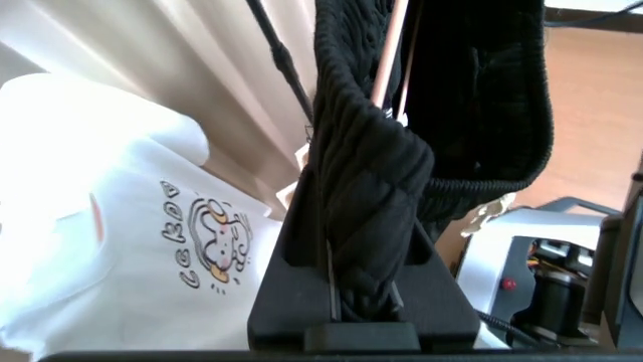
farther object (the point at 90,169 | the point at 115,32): The point at 115,32.
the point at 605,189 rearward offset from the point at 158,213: 669 millimetres.
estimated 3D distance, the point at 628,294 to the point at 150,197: 620 millimetres.
